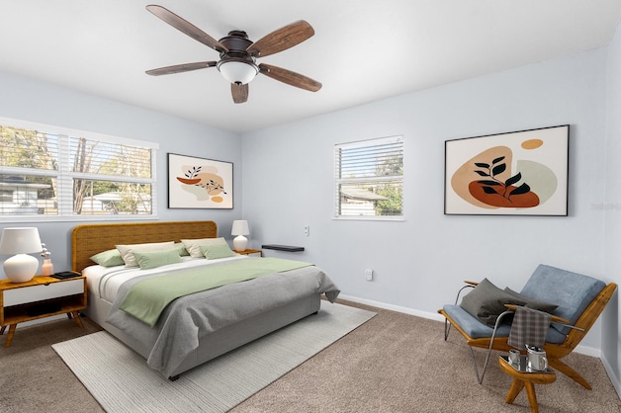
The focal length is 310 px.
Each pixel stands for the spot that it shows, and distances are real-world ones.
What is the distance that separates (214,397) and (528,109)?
3.66 m

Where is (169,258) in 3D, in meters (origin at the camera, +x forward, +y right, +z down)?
(3.71, -1.70, 0.63)

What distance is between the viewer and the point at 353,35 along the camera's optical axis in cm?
245

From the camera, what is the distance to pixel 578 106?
2744 mm

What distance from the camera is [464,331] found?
2.33 m

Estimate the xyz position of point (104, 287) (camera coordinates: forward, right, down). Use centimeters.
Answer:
(310, -208, 81)

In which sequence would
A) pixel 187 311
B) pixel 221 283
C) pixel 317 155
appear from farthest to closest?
pixel 317 155
pixel 221 283
pixel 187 311

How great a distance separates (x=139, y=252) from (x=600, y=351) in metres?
4.66

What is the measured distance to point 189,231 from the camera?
4.65 metres

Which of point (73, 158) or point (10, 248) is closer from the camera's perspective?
point (10, 248)

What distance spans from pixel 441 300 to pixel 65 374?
3548 mm

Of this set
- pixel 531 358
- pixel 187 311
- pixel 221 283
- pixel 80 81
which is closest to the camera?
pixel 531 358

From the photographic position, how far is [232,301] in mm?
2638

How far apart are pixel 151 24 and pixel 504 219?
359cm

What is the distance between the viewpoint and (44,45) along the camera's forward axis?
2635 mm

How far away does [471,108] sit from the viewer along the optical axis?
3.30m

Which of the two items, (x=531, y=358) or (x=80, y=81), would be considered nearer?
(x=531, y=358)

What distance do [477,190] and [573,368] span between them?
5.57 ft

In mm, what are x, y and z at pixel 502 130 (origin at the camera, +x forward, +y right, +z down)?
(3108, 1939, -763)

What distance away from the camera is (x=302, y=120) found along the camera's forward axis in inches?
188

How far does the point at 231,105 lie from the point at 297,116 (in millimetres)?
979

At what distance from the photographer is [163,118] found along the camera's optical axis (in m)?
4.47
